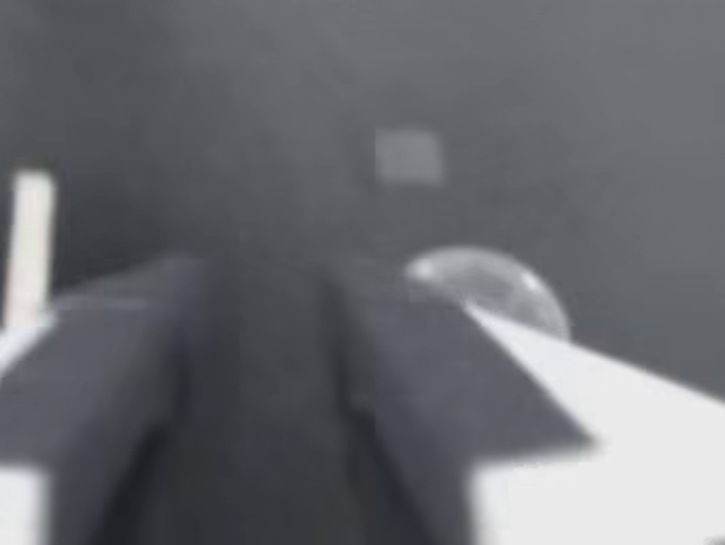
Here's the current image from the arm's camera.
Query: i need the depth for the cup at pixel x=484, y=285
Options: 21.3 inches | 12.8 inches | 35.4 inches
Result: 12.8 inches
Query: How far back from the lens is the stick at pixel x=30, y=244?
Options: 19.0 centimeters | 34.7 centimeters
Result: 34.7 centimeters
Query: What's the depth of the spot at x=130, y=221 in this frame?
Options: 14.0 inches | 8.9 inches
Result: 14.0 inches
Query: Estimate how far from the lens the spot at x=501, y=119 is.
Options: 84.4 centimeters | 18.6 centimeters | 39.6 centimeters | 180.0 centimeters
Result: 39.6 centimeters
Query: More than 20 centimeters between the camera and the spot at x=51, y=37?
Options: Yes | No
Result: Yes
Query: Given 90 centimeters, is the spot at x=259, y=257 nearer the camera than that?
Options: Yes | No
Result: Yes
